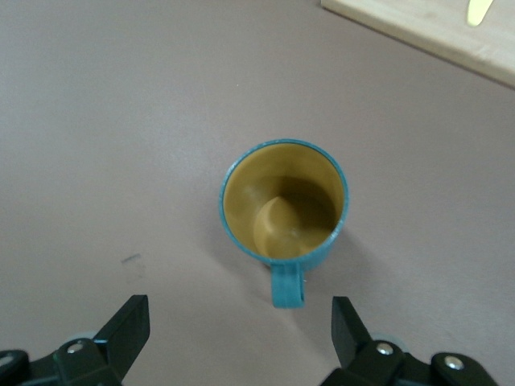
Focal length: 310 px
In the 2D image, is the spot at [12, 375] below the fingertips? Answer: Yes.
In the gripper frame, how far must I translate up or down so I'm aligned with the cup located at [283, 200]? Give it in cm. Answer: It's 4.7 centimetres up.
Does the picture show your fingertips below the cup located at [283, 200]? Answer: Yes.
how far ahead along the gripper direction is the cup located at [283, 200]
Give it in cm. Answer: 13.7 centimetres or so.
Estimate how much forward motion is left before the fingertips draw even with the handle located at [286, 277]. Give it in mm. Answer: About 29 millimetres.
